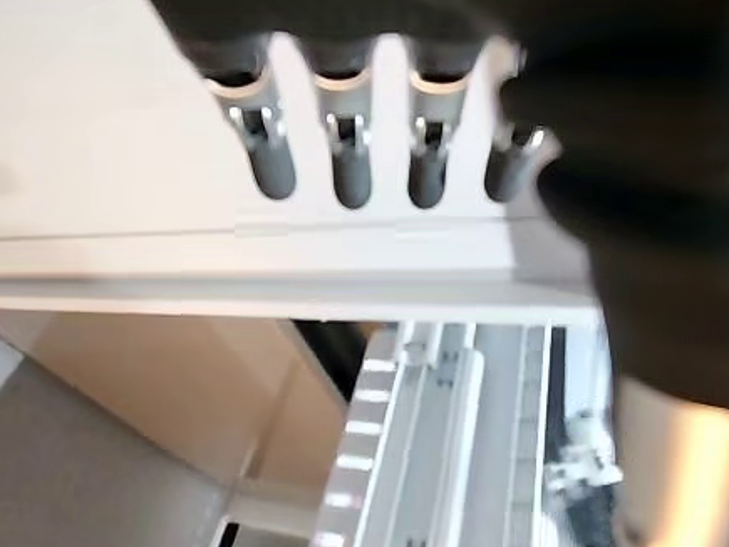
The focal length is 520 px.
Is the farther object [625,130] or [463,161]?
[463,161]

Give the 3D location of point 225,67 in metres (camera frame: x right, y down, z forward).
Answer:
(-0.028, -0.040, 0.117)

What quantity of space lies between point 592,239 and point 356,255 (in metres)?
0.28

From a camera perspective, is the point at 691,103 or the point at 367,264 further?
the point at 367,264

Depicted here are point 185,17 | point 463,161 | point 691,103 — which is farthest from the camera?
point 463,161

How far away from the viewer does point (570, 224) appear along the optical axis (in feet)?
0.22

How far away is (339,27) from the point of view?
0.08 m

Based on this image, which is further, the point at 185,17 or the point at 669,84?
the point at 185,17

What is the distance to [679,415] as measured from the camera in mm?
74

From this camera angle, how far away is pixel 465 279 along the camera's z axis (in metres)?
0.33

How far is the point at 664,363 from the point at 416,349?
342mm

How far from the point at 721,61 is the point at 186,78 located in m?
0.27

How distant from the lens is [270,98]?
0.14 metres

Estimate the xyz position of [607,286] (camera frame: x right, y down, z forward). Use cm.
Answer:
(3.3, 0.2, 6.9)

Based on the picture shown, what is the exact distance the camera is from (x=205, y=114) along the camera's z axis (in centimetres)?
29.0

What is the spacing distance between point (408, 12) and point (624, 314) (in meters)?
0.05

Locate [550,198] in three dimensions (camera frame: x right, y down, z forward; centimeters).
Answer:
(2.5, -1.0, 7.0)

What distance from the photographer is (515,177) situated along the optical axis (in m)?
0.18

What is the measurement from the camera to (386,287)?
13.49 inches

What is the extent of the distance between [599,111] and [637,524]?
0.09 m

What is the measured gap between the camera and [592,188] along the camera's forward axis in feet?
0.21

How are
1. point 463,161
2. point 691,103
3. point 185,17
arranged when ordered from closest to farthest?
point 691,103 < point 185,17 < point 463,161

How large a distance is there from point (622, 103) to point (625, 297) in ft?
0.08
